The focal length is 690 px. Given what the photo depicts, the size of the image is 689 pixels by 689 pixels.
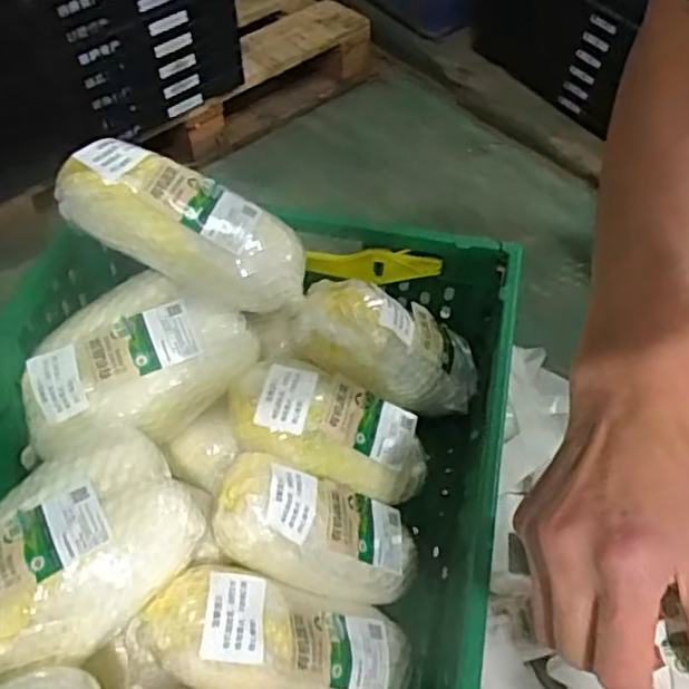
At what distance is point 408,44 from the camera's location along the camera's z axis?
1658 mm

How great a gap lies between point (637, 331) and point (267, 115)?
138.7cm

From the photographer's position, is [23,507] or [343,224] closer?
[23,507]

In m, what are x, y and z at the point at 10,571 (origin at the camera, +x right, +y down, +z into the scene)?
(-0.214, 0.145, 0.440)

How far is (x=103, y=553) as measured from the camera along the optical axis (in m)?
0.448

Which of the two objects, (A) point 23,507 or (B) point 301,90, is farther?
(B) point 301,90

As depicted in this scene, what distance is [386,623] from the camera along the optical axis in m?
0.529

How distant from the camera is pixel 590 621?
9.98 inches

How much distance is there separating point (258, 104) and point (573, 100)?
2.221ft

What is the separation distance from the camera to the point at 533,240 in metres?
1.397

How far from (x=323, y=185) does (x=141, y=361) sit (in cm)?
95.6

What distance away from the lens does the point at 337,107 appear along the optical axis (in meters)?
1.605

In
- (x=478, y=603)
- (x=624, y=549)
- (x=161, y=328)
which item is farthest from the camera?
(x=161, y=328)

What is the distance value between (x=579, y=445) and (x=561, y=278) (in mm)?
1105

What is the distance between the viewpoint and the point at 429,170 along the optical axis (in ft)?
4.839

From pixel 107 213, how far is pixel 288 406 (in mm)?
204

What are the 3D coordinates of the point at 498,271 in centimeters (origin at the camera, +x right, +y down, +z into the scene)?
(13.4, -6.3, 59.6)

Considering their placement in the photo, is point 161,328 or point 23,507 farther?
point 161,328

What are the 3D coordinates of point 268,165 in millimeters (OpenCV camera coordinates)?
(-158, -371, 1426)

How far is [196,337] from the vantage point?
564 mm

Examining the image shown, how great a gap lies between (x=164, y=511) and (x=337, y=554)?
0.132 meters

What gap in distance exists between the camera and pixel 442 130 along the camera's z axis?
154.2cm

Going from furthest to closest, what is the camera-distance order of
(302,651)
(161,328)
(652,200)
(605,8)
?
(605,8), (161,328), (302,651), (652,200)
